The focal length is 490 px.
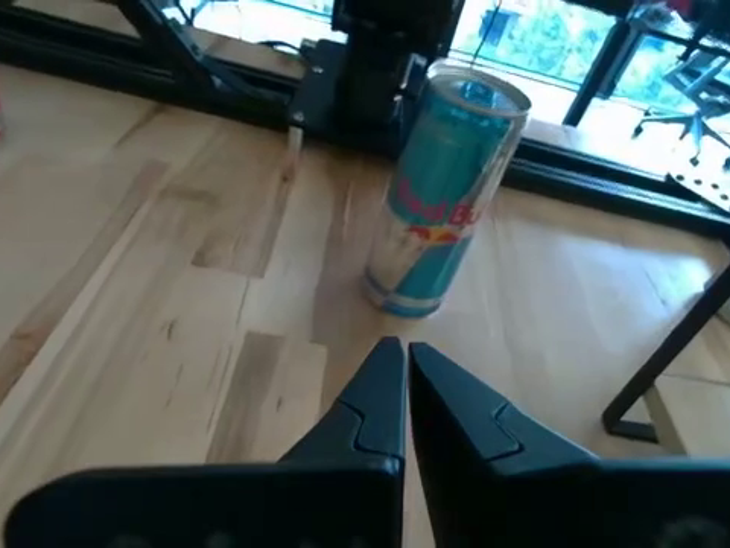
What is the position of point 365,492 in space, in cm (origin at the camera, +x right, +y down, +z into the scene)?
(0.0, 1.5, 3.4)

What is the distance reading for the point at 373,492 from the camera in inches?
1.34

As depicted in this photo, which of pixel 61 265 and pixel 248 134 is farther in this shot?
pixel 248 134

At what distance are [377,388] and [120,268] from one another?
0.24 meters

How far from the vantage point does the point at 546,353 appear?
0.999 feet

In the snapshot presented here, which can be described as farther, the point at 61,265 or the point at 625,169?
the point at 625,169

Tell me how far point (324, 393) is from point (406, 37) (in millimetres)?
266

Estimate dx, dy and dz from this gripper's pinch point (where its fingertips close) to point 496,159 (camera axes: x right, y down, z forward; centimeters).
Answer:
(5.0, -7.3, 12.1)

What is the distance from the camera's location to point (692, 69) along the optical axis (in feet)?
9.73

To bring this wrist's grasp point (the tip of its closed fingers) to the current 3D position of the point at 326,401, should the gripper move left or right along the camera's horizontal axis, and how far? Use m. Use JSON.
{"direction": "left", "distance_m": 0.031}

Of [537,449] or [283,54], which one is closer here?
[537,449]

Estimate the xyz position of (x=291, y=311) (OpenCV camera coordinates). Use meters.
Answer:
(-0.042, 0.021, 0.281)

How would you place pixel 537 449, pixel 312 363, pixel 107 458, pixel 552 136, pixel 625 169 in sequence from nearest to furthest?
pixel 537 449, pixel 107 458, pixel 312 363, pixel 625 169, pixel 552 136

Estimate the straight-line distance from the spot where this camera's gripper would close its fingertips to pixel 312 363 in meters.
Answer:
0.16

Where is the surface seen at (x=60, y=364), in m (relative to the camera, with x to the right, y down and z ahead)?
(-0.140, 0.041, 0.225)

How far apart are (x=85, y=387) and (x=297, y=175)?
0.714 ft

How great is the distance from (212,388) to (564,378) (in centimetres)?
20.1

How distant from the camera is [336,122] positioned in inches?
16.31

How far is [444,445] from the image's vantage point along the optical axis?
0.238ft

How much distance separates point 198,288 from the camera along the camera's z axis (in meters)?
0.28

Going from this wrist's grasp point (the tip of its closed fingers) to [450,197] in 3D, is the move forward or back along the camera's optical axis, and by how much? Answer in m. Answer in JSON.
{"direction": "forward", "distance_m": 0.132}

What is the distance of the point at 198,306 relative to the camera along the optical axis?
0.27 m

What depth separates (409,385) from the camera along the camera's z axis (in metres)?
0.09

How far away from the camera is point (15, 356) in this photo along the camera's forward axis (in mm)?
223

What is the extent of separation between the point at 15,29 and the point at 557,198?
49.5 cm

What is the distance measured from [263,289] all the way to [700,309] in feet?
0.72

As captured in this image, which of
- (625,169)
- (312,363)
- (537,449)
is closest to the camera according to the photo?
(537,449)
